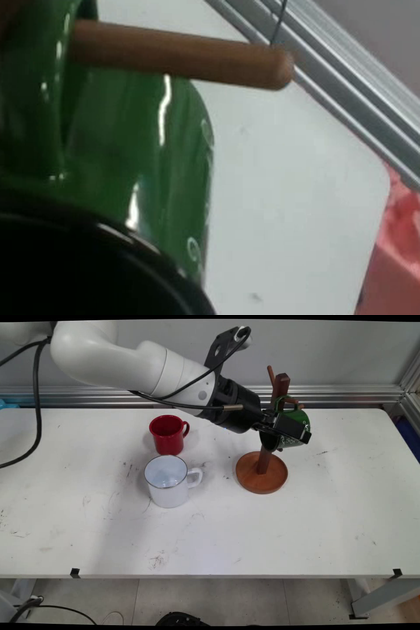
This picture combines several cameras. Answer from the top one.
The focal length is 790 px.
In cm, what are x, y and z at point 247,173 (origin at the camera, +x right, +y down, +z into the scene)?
(2.9, 1.3, 61.4)

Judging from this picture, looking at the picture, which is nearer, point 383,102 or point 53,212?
point 53,212

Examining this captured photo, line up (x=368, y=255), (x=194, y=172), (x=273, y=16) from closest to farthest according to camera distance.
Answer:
(x=194, y=172) → (x=368, y=255) → (x=273, y=16)

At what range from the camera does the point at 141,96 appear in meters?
0.190

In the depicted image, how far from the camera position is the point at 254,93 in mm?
673

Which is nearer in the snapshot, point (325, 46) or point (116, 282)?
point (116, 282)

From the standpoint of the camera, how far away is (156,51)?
0.523ft

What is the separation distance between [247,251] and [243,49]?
420 millimetres

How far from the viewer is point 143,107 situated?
18.9cm

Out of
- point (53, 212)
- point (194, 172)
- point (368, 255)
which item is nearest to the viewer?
point (53, 212)

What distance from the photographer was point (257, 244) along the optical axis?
0.580 metres

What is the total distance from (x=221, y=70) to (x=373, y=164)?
1.918 ft

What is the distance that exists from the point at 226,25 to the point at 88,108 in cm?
54.2

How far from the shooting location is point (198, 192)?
0.646 feet

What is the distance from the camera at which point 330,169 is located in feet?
2.233

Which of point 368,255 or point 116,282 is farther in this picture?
point 368,255

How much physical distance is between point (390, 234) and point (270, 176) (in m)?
0.558

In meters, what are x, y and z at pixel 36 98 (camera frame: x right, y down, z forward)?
(-0.034, -0.011, 0.153)

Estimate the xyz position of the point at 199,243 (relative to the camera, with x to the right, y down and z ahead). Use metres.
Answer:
(-0.002, 0.020, 0.189)

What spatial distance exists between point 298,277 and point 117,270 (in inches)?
17.18

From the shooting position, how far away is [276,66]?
0.519ft

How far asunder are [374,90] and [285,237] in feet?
1.270

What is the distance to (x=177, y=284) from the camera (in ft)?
0.548
